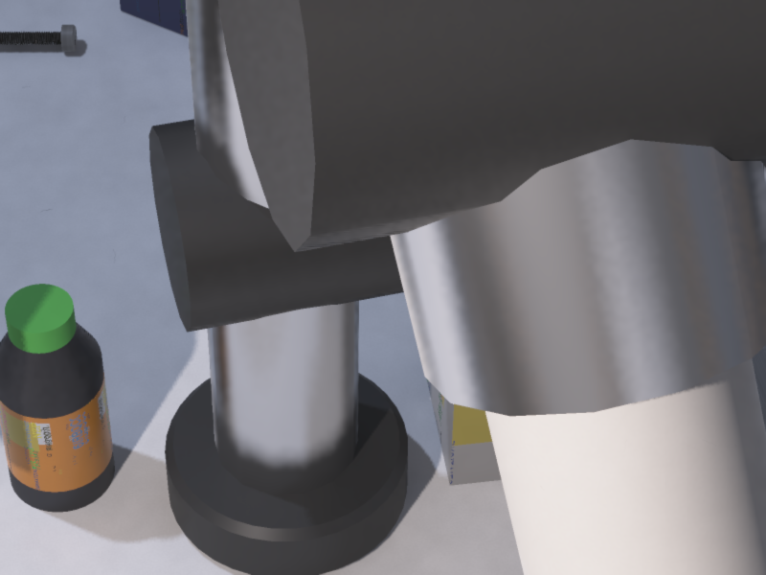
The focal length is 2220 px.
Work out how far the bolt at pixel (43,38) is from the camera's viewpoint.
126.5 cm.
Does the camera see the point at (274,241) from a shorter distance than the point at (761,386)?
Yes.
depth from camera for the bottle at pixel (53,403)
98.3 cm.
The point at (48,247) and the point at (254,476): which one is nearer to the camera?
The point at (254,476).
How far do you reckon the bottle at pixel (53,403) is from the bolt at pixel (43,38)?
34.4 cm.
